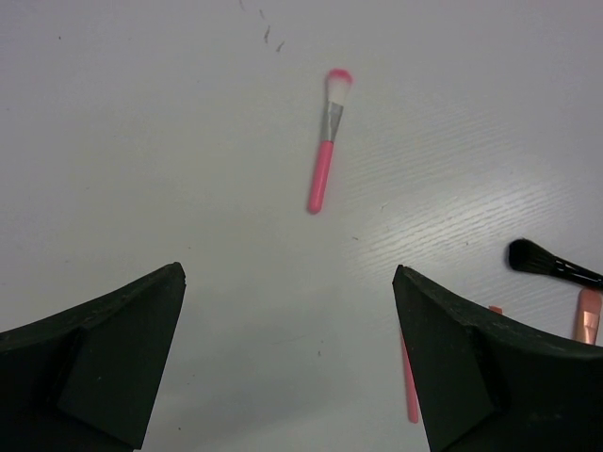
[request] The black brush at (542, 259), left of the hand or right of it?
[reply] I'm going with right.
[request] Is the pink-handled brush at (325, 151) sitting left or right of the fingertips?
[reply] I'd say right.
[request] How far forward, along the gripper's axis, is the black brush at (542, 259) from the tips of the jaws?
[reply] That'd be 76 mm.
